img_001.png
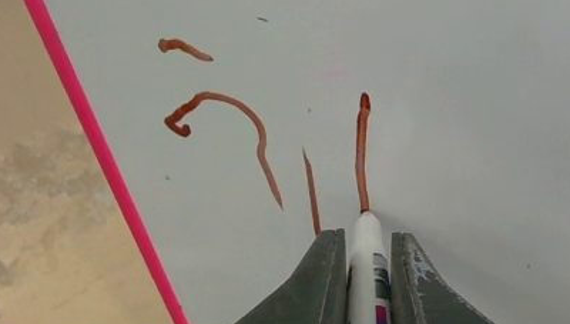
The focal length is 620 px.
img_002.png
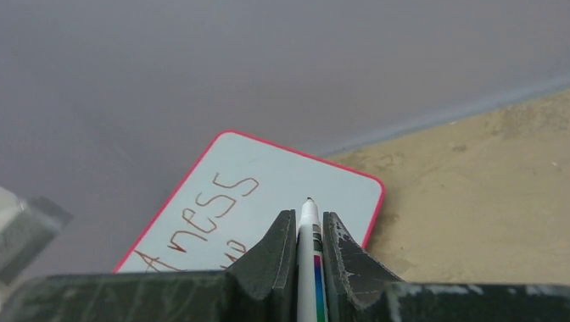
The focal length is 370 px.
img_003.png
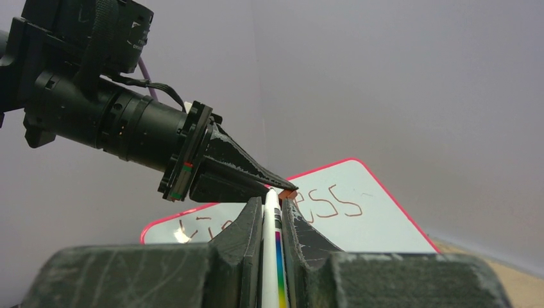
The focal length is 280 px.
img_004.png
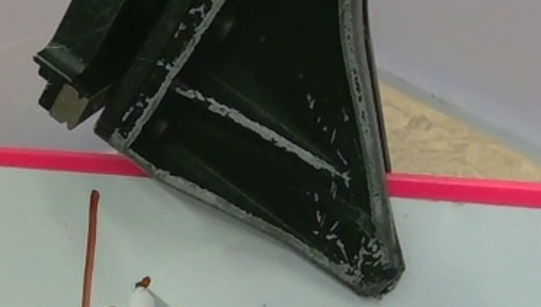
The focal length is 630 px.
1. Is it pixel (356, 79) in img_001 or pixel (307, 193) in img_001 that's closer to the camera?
Pixel (356, 79) in img_001.
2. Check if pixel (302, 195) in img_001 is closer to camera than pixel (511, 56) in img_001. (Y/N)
N.
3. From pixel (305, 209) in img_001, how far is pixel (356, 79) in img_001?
0.048 meters.
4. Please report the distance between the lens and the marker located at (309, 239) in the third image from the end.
0.121 meters.
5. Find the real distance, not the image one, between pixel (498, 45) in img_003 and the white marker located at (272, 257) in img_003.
0.542 meters.
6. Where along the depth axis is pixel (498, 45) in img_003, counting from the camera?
0.443 meters.
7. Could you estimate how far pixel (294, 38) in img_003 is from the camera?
0.729 meters.
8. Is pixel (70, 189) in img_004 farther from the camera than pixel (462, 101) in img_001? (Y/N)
Y.
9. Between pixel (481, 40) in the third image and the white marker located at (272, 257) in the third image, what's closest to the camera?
The white marker located at (272, 257) in the third image.
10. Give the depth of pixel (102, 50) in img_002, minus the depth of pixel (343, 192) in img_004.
0.582 meters.
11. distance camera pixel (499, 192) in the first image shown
0.174 meters.
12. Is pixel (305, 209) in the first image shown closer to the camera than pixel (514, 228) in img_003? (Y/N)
Y.
